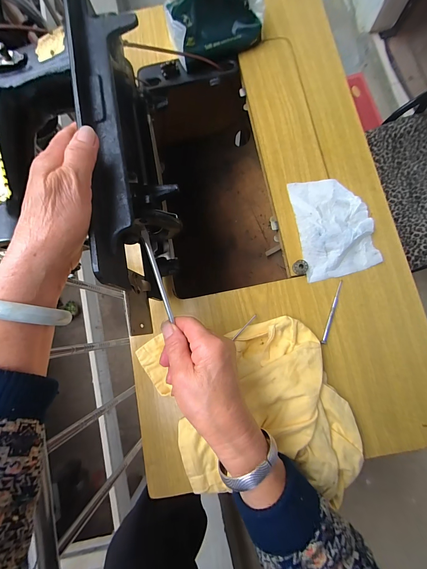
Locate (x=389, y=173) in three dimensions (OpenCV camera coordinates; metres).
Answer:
(0.509, -0.320, 0.734)

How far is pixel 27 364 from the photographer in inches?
7.76

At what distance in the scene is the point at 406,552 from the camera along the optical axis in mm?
923

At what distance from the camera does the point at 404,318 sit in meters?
0.37

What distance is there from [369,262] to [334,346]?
13.6cm

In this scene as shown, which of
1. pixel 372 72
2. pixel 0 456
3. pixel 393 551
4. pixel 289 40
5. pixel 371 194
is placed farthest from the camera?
pixel 372 72

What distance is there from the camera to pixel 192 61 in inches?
17.25

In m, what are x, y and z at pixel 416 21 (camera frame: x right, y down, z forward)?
(0.874, -1.134, 1.093)

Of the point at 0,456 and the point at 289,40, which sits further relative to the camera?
the point at 289,40

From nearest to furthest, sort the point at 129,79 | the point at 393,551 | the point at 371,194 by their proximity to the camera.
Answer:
the point at 129,79
the point at 371,194
the point at 393,551

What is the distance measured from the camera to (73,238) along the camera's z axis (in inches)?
7.91

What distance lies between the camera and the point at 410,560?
0.92 meters

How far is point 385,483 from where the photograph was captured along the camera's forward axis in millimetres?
955

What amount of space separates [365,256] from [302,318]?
0.13m

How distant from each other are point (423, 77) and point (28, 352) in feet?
5.59

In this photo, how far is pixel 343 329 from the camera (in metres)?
0.36

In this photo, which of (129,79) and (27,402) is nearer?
(27,402)

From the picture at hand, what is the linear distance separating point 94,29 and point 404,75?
1539 millimetres

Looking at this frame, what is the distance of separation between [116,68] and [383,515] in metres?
1.48

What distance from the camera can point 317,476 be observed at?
0.998 feet

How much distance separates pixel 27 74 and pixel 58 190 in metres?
0.26

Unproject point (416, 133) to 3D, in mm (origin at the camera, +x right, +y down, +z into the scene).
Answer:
(594, -443, 743)

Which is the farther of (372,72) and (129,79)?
(372,72)
